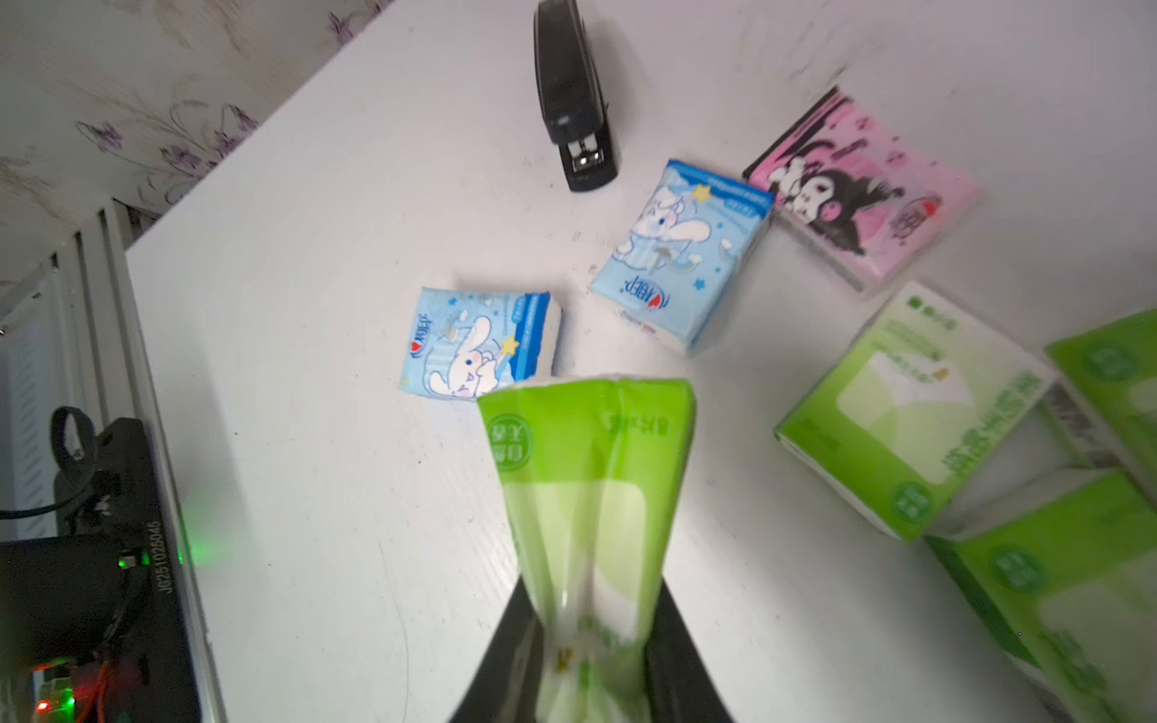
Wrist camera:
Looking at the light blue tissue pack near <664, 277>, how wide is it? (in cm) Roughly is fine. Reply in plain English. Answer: Just about 5 cm.
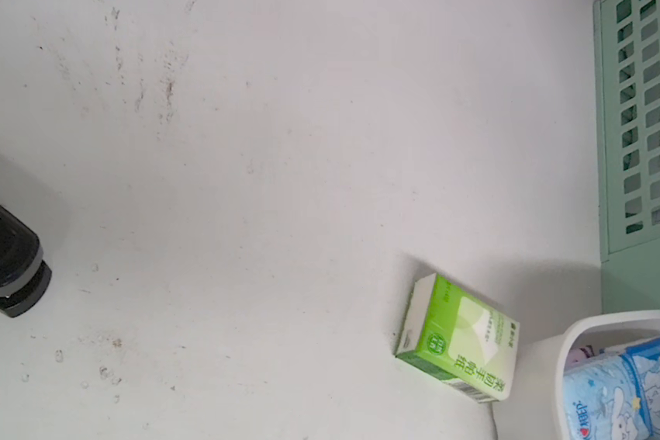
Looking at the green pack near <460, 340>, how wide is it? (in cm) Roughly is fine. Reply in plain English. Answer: Just about 5 cm.
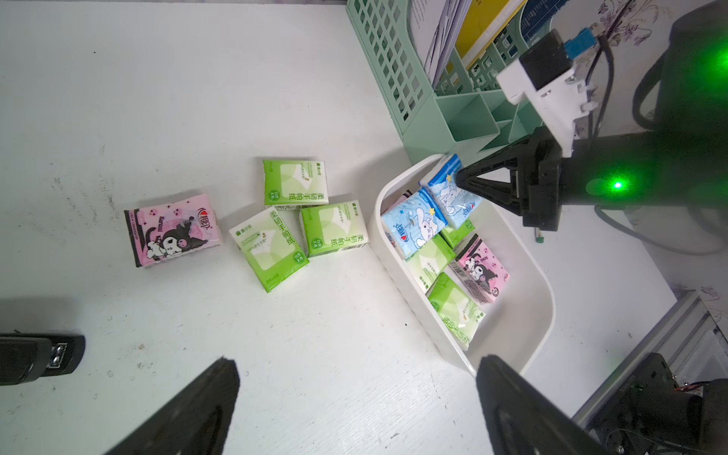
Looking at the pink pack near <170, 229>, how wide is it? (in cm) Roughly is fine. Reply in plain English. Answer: Just about 5 cm.
